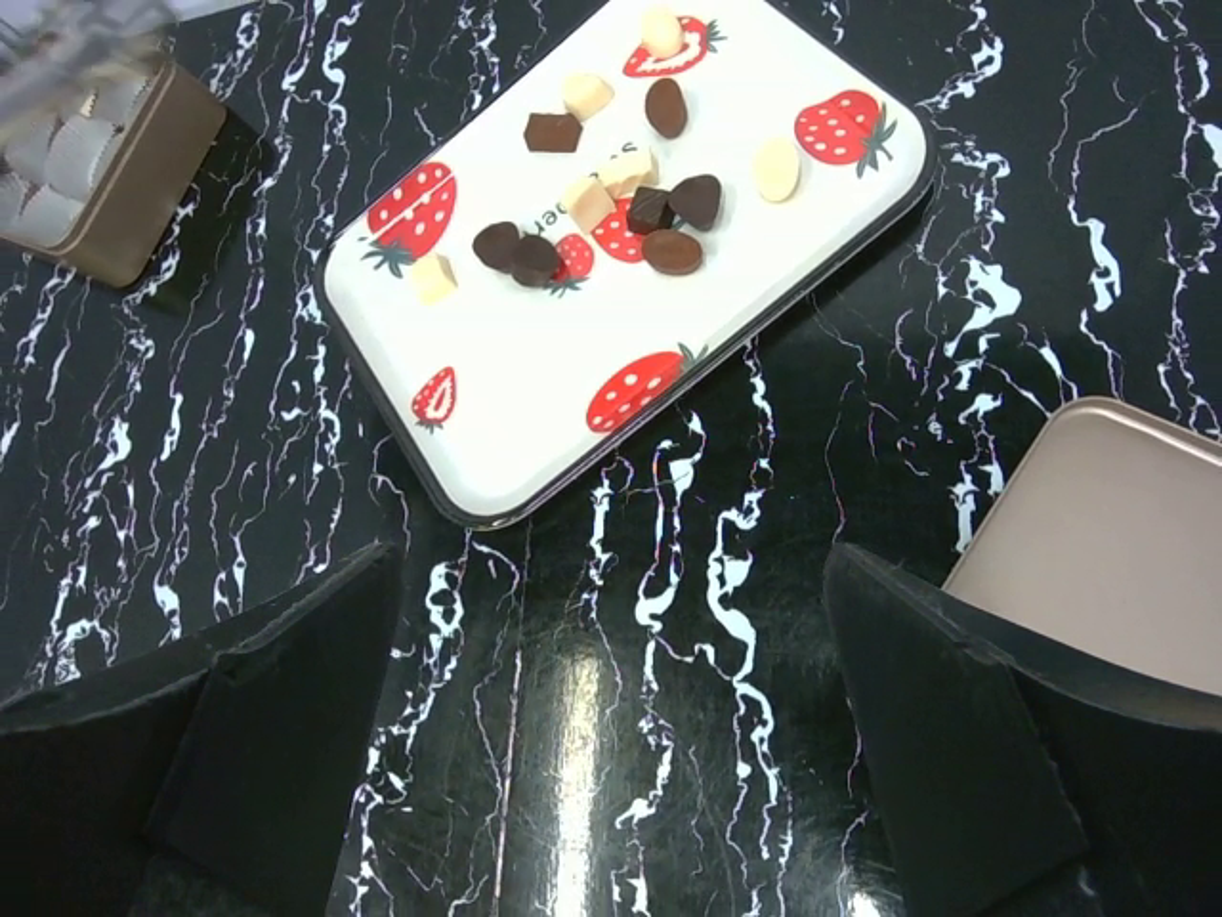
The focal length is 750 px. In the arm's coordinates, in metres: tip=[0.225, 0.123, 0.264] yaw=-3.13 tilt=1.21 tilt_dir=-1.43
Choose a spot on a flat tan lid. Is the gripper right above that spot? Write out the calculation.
Flat tan lid: at (1108, 545)
Going straight down, the gripper lands at: (783, 652)
Offset right in the image ≈ 0.151 m
Offset up in the image ≈ 0.042 m
Image right, in the arm's axes = (cos(yaw), sin(yaw)) = (cos(-3.13), sin(-3.13)) = (-1.000, -0.012)
Image up, in the arm's axes = (-sin(yaw), cos(yaw)) = (0.012, -1.000)
Move = offset right × image right + offset up × image up = 0.151 × (-1.000, -0.012) + 0.042 × (0.012, -1.000) = (-0.150, -0.044) m
New position = tip + move = (0.225, 0.123) + (-0.150, -0.044) = (0.075, 0.079) m
Length of the move = √((-0.150)² + (-0.044)²) = 0.156 m
Lined up (within 0.02 m)? 0.156 ≥ 0.02, so no
